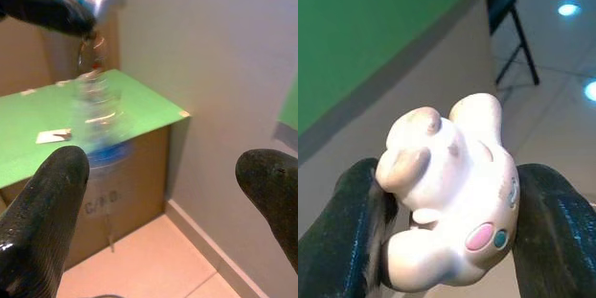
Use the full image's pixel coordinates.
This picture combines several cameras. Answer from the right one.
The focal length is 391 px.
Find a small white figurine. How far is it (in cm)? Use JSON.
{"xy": [450, 194], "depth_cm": 8.1}
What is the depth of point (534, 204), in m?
0.080
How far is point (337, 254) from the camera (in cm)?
6.4
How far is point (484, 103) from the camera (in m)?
0.106
